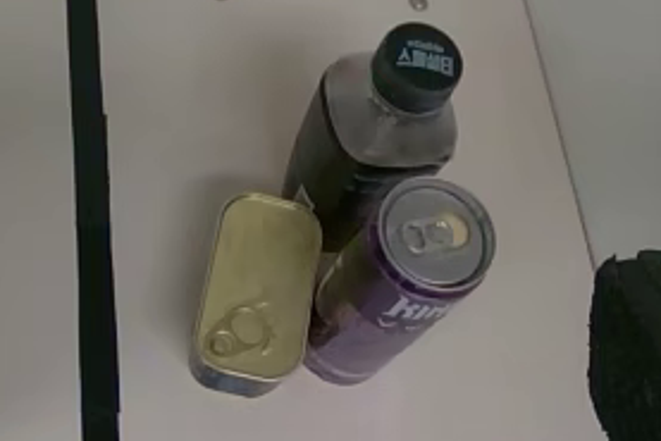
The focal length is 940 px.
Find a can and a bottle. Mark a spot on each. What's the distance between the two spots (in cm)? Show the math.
Can: pixel (421, 256), depth ≈ 40.0 cm
Bottle: pixel (378, 127), depth ≈ 44.7 cm
Gap in the image plane ≈ 6.2 cm
Depth gap = 44.7 - 40.0 = 4.7 cm
Total distance = sqrt(gap in the image plane^2 + depth gap^2) = sqrt(6.2^2 + 4.7^2) = 7.8 cm
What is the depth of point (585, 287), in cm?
59.9
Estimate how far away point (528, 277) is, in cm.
59.1
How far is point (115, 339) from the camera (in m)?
0.502
